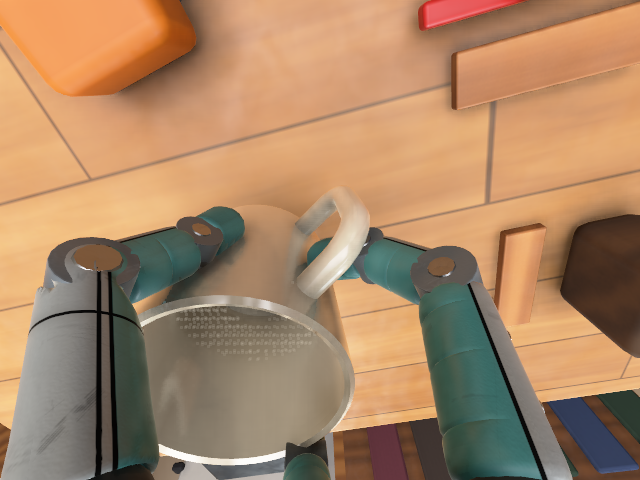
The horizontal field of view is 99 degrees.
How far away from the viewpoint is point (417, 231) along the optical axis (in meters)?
0.249

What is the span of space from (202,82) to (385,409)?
17.27 inches

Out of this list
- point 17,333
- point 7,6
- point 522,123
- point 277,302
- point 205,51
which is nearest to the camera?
point 277,302

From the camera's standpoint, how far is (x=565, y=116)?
0.203m

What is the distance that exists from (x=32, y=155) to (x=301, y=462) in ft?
0.929

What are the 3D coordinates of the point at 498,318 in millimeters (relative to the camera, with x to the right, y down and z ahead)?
(40, 17, 61)

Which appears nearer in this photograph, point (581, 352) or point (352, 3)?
point (352, 3)

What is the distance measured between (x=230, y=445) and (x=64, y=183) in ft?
0.783

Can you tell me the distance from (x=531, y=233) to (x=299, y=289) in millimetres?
240

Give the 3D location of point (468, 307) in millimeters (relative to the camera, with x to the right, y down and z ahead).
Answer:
(34, 16, 63)

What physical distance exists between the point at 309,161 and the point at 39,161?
0.691 ft

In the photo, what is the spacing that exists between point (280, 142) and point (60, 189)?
7.35 inches

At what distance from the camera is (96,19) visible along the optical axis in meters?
0.132

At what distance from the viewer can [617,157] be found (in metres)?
0.218

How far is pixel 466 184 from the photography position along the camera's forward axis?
8.95 inches

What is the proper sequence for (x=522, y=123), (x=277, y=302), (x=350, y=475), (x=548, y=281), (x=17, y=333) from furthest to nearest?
(x=350, y=475), (x=17, y=333), (x=548, y=281), (x=522, y=123), (x=277, y=302)

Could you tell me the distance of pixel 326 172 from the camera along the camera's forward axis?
0.221 m

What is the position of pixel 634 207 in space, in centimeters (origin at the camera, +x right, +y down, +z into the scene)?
(27.5, -2.8, 24.0)

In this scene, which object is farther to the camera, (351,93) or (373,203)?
(373,203)

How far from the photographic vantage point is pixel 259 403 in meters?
0.142

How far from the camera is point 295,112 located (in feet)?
0.653

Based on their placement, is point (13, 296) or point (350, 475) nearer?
point (13, 296)

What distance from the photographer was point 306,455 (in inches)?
4.39
